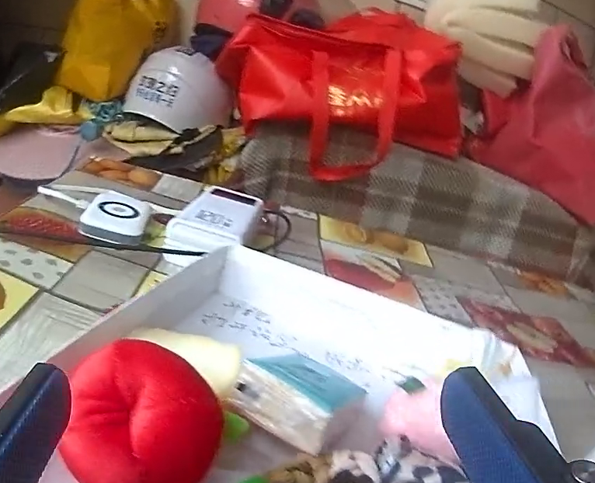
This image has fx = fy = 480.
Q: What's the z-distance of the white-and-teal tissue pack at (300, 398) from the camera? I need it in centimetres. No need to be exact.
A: ~20cm
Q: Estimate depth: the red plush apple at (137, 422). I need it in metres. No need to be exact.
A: ~0.16m
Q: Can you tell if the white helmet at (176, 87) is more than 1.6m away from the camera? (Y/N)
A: N
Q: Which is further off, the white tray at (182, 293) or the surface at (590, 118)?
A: The surface at (590, 118)
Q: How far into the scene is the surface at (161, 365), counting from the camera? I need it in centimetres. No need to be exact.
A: ~18cm
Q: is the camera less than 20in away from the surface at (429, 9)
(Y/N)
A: N
